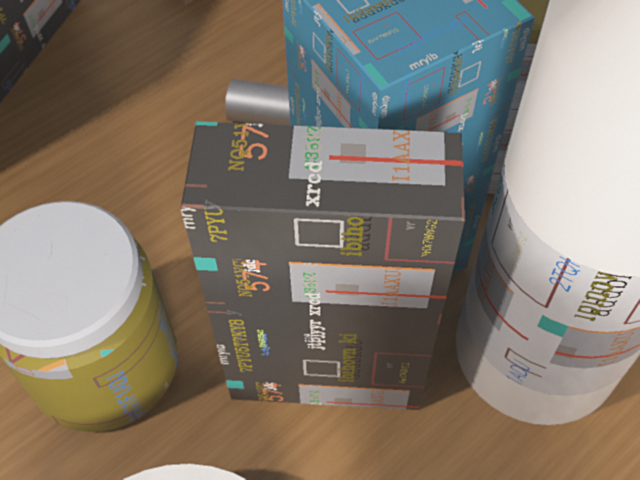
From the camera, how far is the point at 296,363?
1.327 feet

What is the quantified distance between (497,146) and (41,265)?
21.1cm

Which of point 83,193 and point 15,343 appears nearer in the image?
point 15,343

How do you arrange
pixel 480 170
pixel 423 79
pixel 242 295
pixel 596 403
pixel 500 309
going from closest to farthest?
1. pixel 423 79
2. pixel 242 295
3. pixel 500 309
4. pixel 480 170
5. pixel 596 403

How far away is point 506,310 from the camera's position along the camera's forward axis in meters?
0.37

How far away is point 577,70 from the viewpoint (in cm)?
25.6

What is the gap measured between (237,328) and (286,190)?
98 millimetres

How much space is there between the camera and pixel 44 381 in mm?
381

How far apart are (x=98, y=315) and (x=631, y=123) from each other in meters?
0.23

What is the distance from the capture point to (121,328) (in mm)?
377

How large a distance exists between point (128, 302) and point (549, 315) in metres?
0.18

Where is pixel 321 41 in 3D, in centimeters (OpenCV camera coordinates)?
(0.1, -7.8, 33.7)

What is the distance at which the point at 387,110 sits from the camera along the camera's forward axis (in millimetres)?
321

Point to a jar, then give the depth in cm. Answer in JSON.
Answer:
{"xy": [82, 317], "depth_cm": 36.1}

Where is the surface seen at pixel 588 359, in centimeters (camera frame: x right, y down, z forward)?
(11.6, 5.2, 37.2)

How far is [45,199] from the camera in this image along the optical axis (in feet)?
1.70

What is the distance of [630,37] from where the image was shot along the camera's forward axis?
24.2 centimetres

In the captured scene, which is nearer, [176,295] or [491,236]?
[491,236]
